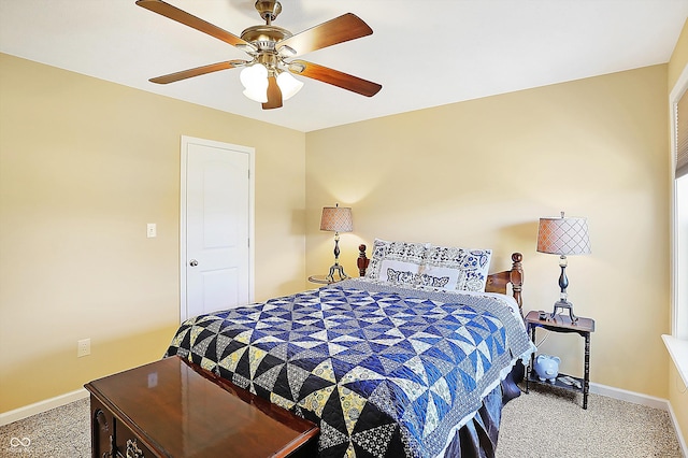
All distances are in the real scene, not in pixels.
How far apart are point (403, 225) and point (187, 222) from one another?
2.09m

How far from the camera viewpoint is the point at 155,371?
178cm

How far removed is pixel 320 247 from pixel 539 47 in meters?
2.96

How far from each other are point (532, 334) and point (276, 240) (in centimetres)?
274

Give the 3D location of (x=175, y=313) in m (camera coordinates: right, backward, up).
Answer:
(-1.52, -3.29, -0.76)

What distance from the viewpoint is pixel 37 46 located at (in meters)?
2.29

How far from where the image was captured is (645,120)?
255 centimetres

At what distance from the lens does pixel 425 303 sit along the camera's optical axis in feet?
8.23

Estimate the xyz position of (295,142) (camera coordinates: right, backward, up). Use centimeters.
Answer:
(-60, -444, 106)

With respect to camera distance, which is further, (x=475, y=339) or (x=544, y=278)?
(x=544, y=278)

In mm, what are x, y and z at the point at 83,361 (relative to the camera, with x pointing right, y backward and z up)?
(-1962, -2738, -999)

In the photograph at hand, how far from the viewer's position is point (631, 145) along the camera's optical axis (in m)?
2.59

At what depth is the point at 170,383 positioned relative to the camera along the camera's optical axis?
165 centimetres

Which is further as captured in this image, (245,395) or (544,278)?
(544,278)

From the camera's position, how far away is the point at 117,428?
1443 millimetres

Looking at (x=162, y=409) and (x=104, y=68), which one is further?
(x=104, y=68)

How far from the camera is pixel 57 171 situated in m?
2.61

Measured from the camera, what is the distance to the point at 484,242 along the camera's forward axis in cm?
323

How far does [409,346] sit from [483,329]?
65 centimetres

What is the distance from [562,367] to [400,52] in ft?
8.71

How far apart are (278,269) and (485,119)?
268 cm

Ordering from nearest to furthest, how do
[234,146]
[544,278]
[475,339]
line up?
[475,339], [544,278], [234,146]

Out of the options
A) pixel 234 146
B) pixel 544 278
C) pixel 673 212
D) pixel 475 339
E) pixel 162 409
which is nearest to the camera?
pixel 162 409
